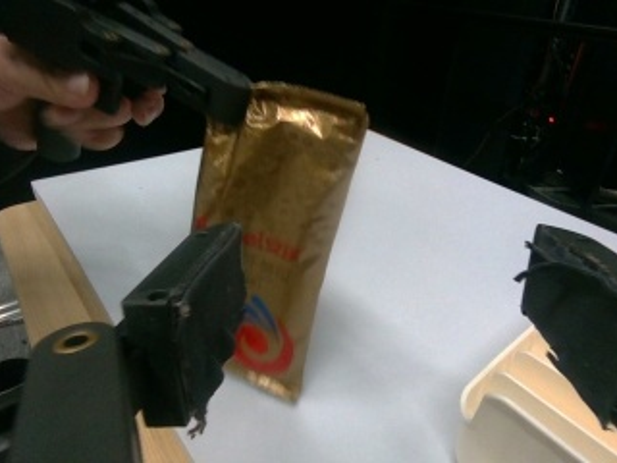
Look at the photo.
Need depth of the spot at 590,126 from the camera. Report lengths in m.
Roughly 1.891 m.
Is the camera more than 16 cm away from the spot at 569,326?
No.
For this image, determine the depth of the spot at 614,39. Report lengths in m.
The camera is 0.980 m from the spot at 614,39.
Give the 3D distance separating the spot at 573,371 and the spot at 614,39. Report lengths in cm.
Close to 125.4 cm.
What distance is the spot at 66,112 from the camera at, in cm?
Estimated at 25.5 cm.
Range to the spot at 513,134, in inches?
It's 68.1 in away.
